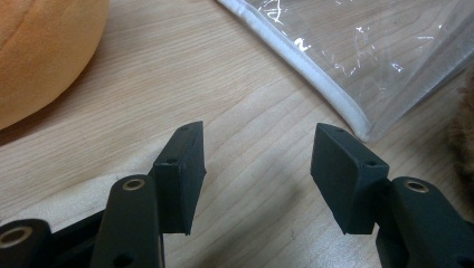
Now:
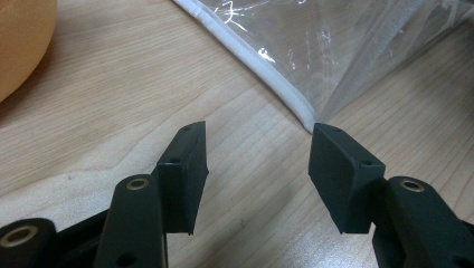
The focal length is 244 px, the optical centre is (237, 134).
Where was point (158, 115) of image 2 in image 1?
[203, 117]
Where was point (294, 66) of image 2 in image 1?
[343, 67]
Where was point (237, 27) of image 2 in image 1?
[282, 26]
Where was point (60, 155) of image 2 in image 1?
[108, 155]
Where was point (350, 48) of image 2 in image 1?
[401, 50]
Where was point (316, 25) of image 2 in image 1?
[364, 25]
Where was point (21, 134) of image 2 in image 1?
[71, 132]
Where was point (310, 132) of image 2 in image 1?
[361, 139]
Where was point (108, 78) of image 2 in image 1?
[153, 77]
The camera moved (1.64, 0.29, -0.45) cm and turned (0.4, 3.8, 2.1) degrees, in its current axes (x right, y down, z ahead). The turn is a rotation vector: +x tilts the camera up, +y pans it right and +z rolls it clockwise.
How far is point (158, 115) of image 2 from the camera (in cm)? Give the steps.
Match in image 1: (203, 117)
Lens distortion: small
With the camera's turn undone = (203, 117) rotated by (-0.4, -3.8, -2.1) degrees = (186, 120)
Shift in x = 186 − 158 = 28 px
Pixels from centre = 186 − 237 = -51 px
Depth = (focal length × move right − pixels from centre × move ahead) / shift = (244 × 1.64 − (-51) × (-0.45)) / 28 = (400.16 − 22.95) / 28 = 377.21 / 28 = 13.5 cm
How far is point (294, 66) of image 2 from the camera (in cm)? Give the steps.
Match in image 1: (343, 67)
Lens distortion: small
With the camera's turn undone = (343, 67) rotated by (-0.4, -3.8, -2.1) degrees = (322, 67)
Shift in x = 322 − 294 = 28 px
Pixels from centre = 322 − 237 = 85 px
Depth = (focal length × move right − pixels from centre × move ahead) / shift = (244 × 1.64 − 85 × (-0.45)) / 28 = (400.16 − (-38.25)) / 28 = 438.41 / 28 = 15.7 cm
